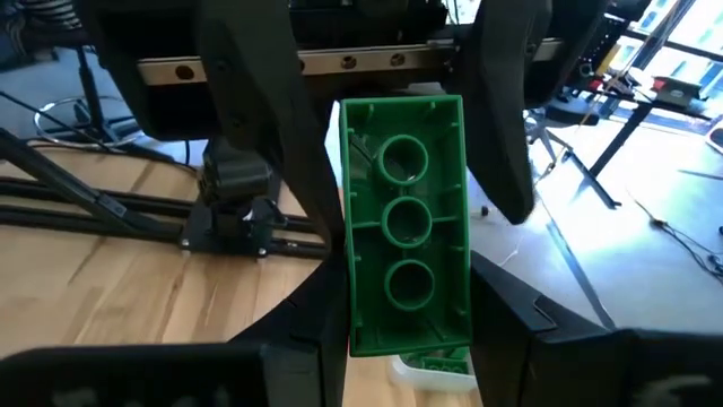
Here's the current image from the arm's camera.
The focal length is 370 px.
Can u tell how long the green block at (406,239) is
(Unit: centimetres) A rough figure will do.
7

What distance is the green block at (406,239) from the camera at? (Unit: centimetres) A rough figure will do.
10

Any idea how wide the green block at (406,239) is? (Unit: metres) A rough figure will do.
0.03

